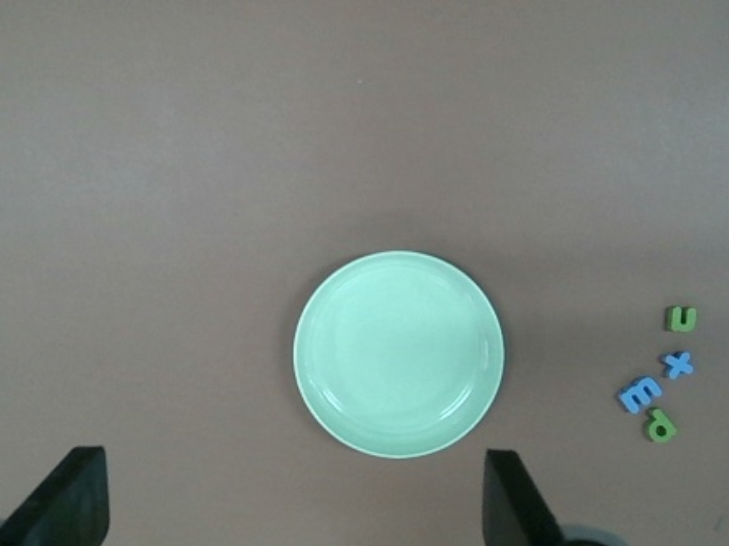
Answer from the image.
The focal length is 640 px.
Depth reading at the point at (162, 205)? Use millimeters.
618
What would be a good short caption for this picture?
Plate and scattered toy letters
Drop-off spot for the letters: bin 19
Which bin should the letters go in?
The letters should go in bin 19.
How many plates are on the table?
Just one
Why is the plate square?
The plate isn't square; it's round.
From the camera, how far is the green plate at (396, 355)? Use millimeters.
635
